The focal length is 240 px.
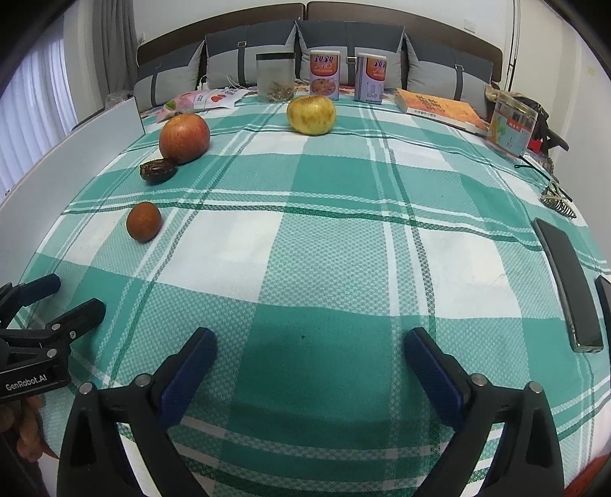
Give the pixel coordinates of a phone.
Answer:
[569, 283]

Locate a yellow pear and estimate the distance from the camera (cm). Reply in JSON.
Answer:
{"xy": [311, 115], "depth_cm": 24.8}

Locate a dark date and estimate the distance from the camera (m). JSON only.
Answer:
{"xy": [157, 171], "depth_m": 0.203}

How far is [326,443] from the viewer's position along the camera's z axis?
3.17 inches

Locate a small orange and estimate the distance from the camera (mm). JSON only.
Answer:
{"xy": [144, 222], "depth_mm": 145}

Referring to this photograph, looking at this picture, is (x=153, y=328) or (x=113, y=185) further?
(x=113, y=185)

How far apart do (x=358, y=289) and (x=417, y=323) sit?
1.56 inches

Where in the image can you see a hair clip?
[556,201]

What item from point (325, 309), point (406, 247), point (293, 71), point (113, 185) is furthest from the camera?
point (293, 71)

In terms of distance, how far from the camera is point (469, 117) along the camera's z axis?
364 millimetres

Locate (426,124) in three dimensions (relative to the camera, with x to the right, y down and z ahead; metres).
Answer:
(0.222, -0.262, 0.348)

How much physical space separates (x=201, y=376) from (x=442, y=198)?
0.229 metres

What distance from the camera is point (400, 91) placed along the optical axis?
41.8 centimetres

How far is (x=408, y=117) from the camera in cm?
36.2

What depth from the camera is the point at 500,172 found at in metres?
0.247

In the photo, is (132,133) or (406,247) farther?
(132,133)

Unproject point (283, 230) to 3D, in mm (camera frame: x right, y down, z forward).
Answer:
(-18, -22, 162)

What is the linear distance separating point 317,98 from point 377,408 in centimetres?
31.5

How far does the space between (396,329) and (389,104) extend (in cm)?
50.5

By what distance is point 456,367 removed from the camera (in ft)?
0.232

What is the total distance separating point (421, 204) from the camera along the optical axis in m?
0.183

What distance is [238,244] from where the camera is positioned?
15.4cm

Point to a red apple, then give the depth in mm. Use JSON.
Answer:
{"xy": [184, 138], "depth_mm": 214}
